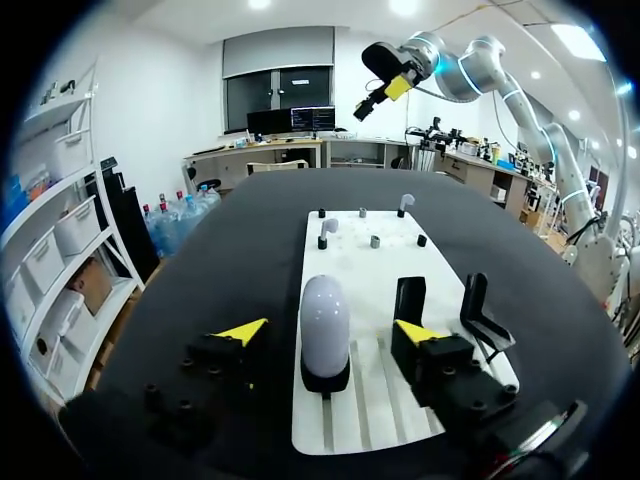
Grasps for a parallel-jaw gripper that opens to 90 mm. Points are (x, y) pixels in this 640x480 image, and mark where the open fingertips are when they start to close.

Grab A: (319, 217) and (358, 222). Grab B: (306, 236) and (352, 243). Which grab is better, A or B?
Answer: B

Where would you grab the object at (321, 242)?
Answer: [[313, 242], [343, 239]]

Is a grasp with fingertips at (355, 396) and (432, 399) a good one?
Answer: No

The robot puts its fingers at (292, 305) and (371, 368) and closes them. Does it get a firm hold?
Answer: Yes

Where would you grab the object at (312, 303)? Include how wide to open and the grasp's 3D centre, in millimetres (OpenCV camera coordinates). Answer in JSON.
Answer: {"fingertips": [[283, 341], [365, 342]], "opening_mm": 44, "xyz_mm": [-3, 53, 103]}

